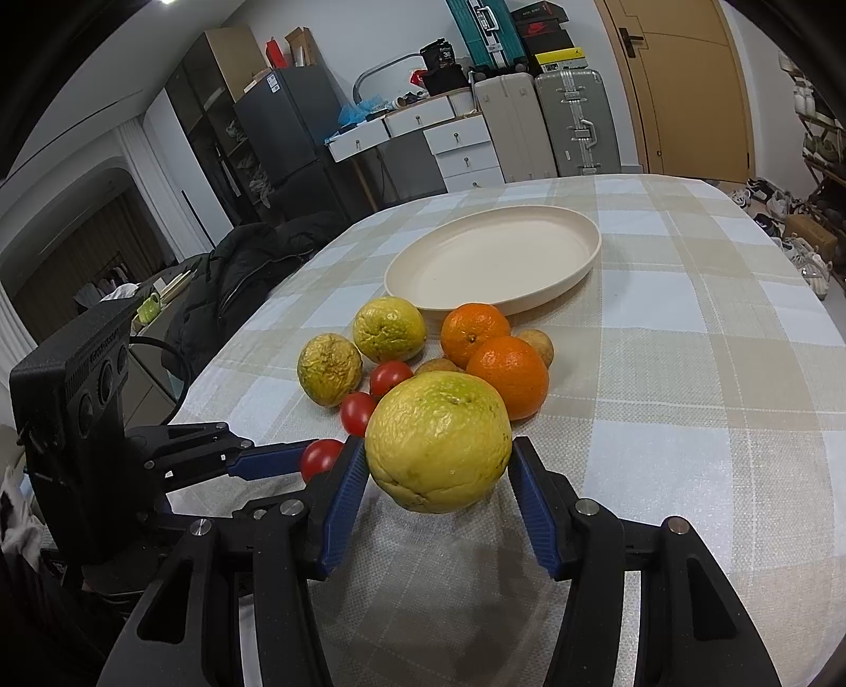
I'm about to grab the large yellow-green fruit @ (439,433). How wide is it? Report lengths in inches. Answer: 2.1 inches
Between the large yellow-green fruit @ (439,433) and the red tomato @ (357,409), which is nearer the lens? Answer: The large yellow-green fruit
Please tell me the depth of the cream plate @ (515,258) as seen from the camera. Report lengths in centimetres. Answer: 30.2 centimetres
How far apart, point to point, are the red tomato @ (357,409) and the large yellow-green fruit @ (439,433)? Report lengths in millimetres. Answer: 94 millimetres
